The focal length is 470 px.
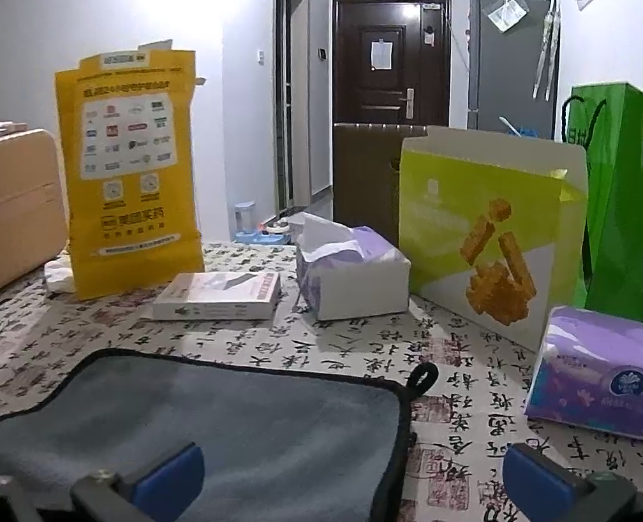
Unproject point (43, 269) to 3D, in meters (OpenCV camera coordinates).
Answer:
(-0.473, -0.002, 0.708)

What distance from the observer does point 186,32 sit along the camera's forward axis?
263.5 centimetres

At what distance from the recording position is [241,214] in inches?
121.15

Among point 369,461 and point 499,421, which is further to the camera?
point 499,421

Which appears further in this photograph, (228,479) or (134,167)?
(134,167)

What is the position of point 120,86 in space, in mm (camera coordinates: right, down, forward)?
(-230, -207, 485)

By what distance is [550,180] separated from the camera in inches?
14.36

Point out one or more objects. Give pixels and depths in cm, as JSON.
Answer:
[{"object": "green bag", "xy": [635, 195], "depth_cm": 38.4}, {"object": "yellow-green snack box", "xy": [488, 232], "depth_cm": 43.2}]

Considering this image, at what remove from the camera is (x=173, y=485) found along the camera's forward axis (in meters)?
0.107

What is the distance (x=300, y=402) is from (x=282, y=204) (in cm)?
352.9

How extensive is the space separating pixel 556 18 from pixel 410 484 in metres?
3.058

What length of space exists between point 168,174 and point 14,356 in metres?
0.279

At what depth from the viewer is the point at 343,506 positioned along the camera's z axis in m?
0.212

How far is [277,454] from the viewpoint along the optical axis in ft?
0.908

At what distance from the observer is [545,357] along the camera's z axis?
29.8cm

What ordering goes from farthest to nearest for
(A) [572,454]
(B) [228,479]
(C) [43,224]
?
(C) [43,224]
(A) [572,454]
(B) [228,479]

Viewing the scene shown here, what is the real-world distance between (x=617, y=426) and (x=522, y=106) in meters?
2.869

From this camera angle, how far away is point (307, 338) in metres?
0.451
